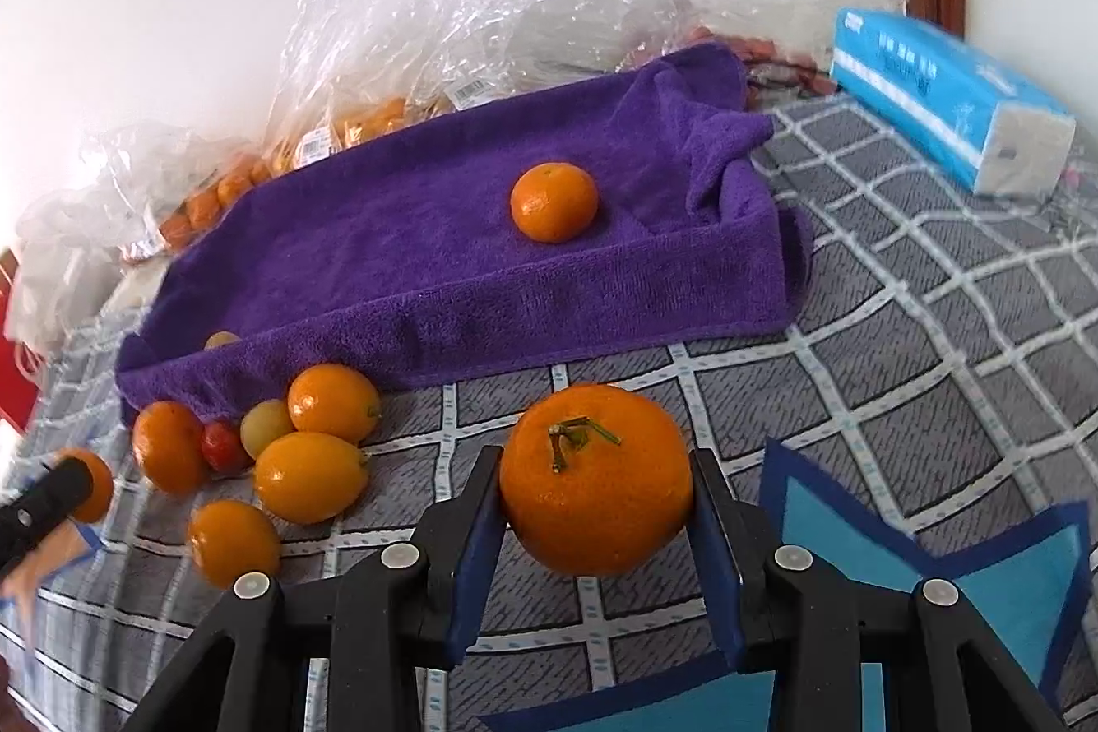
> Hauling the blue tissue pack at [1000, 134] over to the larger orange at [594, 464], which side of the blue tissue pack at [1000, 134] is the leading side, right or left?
left
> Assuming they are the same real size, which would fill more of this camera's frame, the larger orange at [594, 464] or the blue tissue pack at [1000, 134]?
the larger orange
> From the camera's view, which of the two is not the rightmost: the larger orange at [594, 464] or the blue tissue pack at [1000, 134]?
the larger orange
